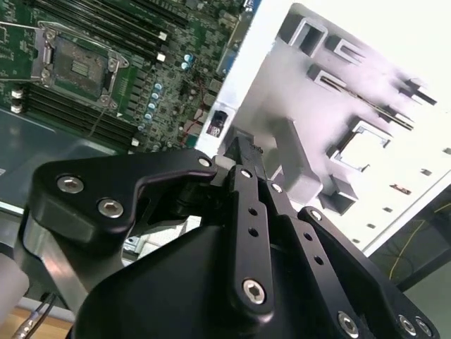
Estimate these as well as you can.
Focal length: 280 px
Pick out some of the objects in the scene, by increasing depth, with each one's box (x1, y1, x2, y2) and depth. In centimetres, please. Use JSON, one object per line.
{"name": "black memory slot", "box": [33, 0, 156, 60], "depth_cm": 29.8}
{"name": "black memory slot", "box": [92, 0, 163, 38], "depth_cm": 30.0}
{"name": "black memory slot", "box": [66, 0, 161, 49], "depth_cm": 30.1}
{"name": "green motherboard", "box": [0, 0, 243, 152], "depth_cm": 33.0}
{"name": "black memory slot", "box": [29, 86, 135, 135], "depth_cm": 34.1}
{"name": "black memory slot", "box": [28, 99, 132, 149], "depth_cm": 35.7}
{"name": "black memory slot", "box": [27, 95, 132, 138], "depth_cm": 36.1}

